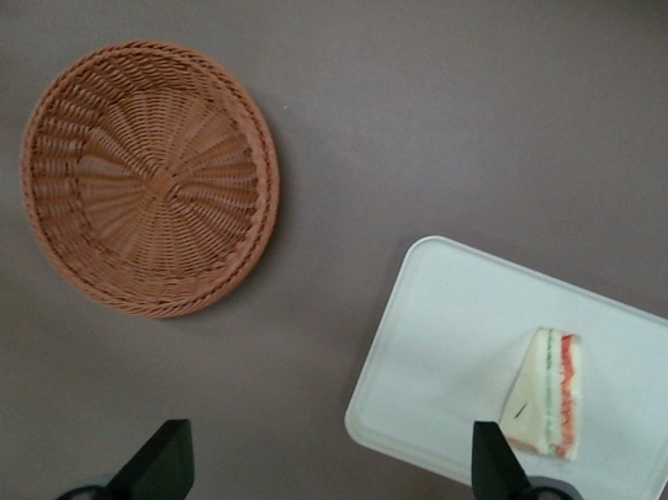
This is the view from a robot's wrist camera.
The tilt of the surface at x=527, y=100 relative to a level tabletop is 0 deg.
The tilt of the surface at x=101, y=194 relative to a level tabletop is 1 deg.
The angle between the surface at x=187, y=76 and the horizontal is 60 deg.
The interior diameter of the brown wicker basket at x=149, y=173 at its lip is 27.3 cm.
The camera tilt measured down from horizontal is 80 deg.
